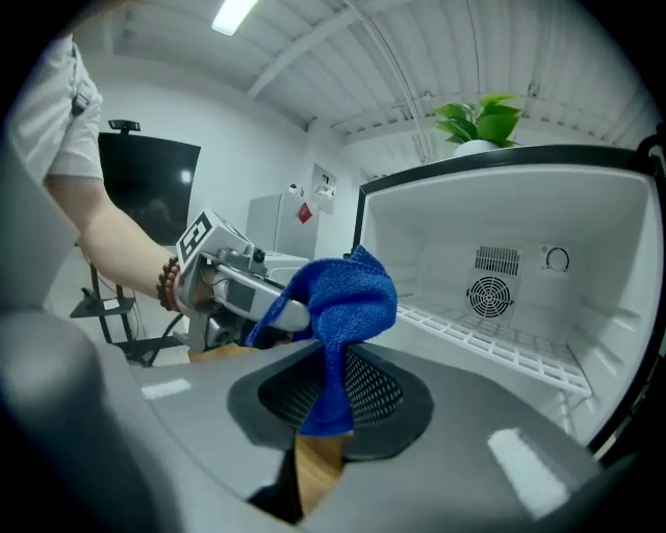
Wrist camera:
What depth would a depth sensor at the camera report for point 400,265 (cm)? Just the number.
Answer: 33.4
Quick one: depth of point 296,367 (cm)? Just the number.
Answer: 7.2
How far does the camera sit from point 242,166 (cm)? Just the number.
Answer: 136.0
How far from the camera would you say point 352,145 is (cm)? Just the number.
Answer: 221.5
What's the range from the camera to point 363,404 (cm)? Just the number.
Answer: 7.5
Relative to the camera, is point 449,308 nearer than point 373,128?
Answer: yes
